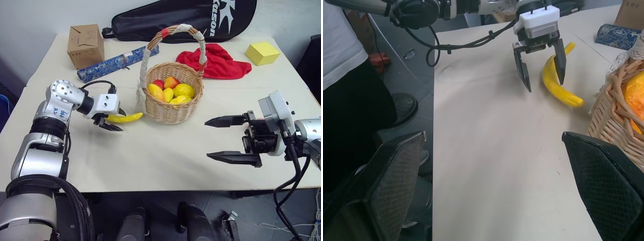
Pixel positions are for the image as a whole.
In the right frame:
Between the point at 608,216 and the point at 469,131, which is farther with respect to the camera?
the point at 469,131

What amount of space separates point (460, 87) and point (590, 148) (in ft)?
1.169

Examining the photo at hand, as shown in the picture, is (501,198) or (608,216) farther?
(501,198)

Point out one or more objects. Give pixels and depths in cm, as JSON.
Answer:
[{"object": "person", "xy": [347, 74], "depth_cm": 52.6}]

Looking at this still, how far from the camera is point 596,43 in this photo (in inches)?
19.65

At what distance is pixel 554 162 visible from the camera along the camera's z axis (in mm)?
267

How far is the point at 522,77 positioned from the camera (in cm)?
34.8

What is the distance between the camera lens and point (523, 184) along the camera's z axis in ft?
0.820

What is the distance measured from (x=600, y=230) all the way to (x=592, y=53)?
49.2 cm

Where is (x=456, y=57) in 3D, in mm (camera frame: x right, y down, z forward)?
(-61, -157, 500)

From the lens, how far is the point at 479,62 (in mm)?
473

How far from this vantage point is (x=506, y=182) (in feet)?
0.835

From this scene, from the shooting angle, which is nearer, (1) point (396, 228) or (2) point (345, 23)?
(1) point (396, 228)

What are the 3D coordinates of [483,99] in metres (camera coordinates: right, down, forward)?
(0.004, -0.039, 0.378)

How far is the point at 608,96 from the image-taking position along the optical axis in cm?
22.5

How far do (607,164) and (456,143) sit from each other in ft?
0.838

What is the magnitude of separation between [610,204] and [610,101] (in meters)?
0.191

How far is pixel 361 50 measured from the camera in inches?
21.28
